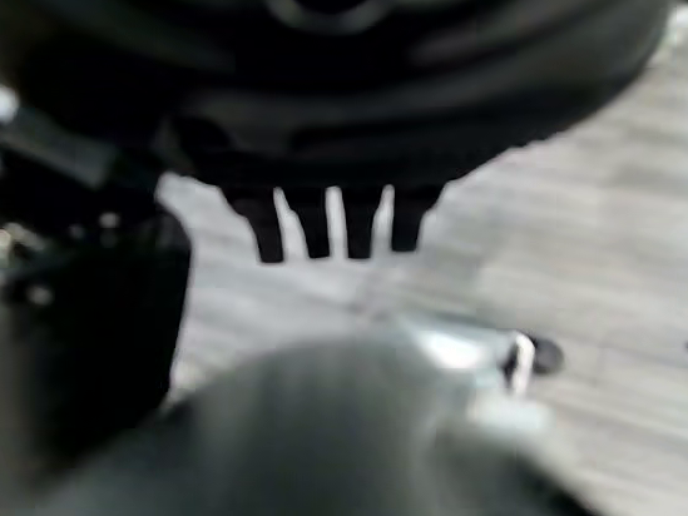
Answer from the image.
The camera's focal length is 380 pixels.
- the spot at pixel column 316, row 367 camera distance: 10.2cm
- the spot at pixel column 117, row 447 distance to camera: 7.4cm
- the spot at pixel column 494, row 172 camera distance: 56.3cm
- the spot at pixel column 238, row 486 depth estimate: 6.6cm
